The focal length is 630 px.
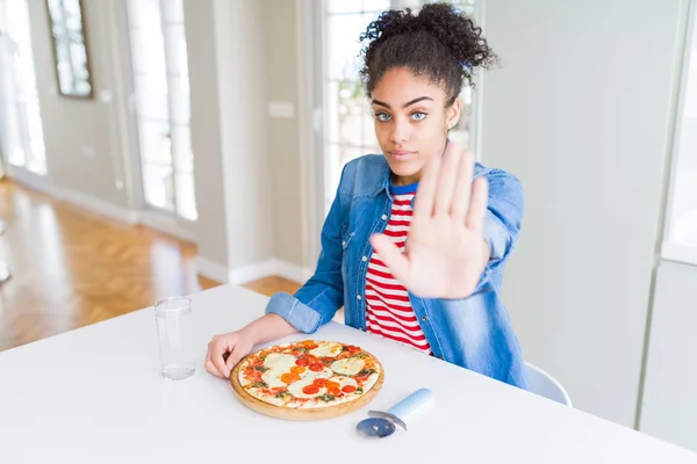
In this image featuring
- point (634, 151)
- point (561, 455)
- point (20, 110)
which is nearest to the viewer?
point (561, 455)

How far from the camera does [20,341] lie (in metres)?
3.00

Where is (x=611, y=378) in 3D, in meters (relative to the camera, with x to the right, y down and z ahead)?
(0.91, 0.51, 2.18)

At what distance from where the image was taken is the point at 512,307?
2.42 m

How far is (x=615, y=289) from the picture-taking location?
212 centimetres

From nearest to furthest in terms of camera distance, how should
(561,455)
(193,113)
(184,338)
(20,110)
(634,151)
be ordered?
(561,455) → (184,338) → (634,151) → (193,113) → (20,110)

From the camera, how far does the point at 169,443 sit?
93cm

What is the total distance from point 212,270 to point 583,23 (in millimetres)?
2633

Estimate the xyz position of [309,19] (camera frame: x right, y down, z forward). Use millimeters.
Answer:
(-208, -1140, 3373)

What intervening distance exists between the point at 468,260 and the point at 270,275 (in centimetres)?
314

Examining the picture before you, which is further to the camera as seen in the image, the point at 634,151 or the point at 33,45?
the point at 33,45

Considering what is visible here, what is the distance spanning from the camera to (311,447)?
91 cm

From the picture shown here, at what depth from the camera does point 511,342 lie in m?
1.24

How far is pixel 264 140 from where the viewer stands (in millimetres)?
3764

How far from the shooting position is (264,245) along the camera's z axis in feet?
12.8

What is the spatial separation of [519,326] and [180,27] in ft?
10.1

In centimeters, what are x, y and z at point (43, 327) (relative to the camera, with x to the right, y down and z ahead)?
(-153, 48, 315)

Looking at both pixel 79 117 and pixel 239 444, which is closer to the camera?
pixel 239 444

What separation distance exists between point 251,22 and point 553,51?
1983 millimetres

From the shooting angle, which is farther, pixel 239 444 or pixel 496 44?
pixel 496 44

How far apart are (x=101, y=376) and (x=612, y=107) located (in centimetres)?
169

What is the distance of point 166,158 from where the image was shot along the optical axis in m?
4.77

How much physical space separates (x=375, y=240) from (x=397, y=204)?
1.49ft
